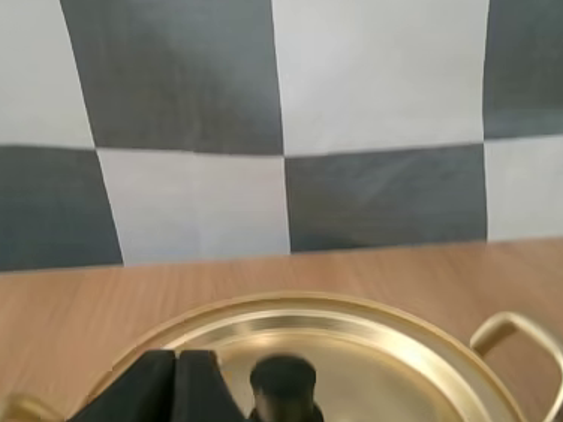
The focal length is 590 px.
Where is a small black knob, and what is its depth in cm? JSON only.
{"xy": [286, 413], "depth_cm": 19.7}
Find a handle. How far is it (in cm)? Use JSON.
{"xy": [27, 410], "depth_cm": 22.1}
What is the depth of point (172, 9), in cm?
42.4
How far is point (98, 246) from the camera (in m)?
0.527
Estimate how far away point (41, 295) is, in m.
0.440
